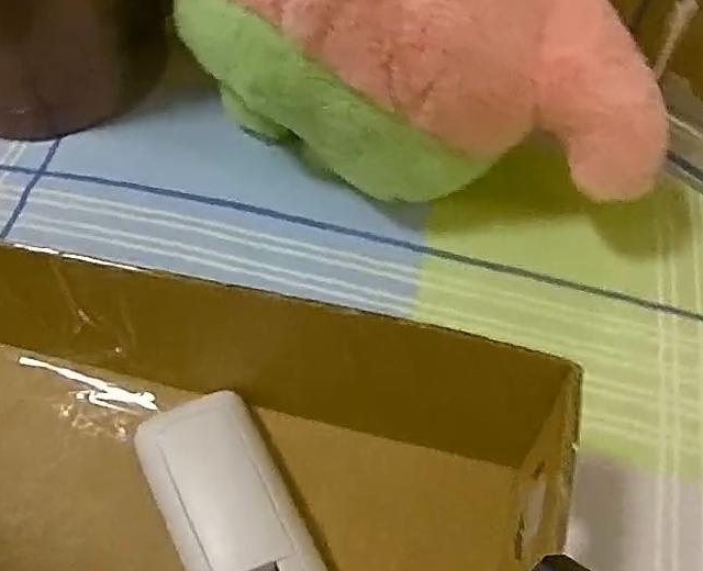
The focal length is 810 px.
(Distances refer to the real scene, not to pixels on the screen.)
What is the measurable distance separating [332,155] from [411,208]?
0.044 metres

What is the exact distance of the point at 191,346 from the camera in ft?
0.835

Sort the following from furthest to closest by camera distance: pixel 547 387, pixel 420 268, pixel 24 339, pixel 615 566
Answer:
1. pixel 420 268
2. pixel 24 339
3. pixel 615 566
4. pixel 547 387

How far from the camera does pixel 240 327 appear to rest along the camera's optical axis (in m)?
0.243

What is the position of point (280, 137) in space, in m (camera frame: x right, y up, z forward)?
(-0.030, 0.064, 0.354)

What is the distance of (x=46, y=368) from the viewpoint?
27.9cm

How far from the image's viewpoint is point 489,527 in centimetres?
25.3

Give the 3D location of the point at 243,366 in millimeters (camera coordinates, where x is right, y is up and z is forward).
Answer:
(-34, -25, 257)

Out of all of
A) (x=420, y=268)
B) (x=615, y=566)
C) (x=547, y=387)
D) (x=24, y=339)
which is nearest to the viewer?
(x=547, y=387)

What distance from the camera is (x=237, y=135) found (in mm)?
363

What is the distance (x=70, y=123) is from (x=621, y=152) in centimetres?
23.8

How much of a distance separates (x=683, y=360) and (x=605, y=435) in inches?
1.99

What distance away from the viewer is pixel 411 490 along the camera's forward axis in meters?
0.260

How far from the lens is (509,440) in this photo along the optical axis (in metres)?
0.253

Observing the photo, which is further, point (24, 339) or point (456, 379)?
point (24, 339)

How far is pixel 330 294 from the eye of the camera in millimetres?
312

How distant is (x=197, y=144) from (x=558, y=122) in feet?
0.526

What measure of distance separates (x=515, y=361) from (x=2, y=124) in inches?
10.38

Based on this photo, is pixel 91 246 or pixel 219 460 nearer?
pixel 219 460

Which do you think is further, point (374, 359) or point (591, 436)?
point (591, 436)

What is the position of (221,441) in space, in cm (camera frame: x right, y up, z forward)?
(-4.0, -4.8, 24.8)

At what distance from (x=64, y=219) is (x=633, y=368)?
9.29 inches

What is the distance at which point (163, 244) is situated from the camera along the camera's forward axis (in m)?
0.323
